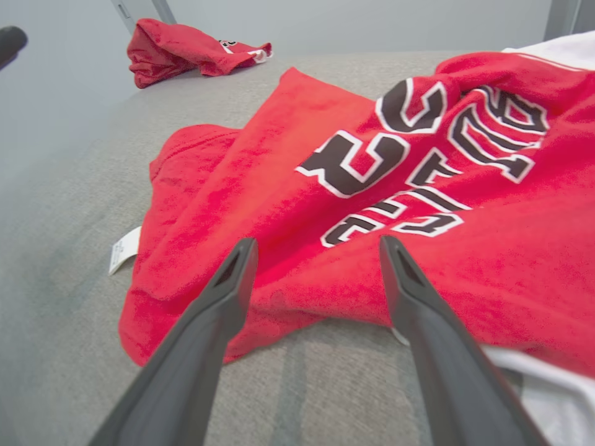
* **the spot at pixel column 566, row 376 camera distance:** 10 cm
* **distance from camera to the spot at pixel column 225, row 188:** 20 cm
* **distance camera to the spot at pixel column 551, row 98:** 18 cm
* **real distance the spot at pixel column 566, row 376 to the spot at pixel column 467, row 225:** 7 cm
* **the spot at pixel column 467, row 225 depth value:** 14 cm
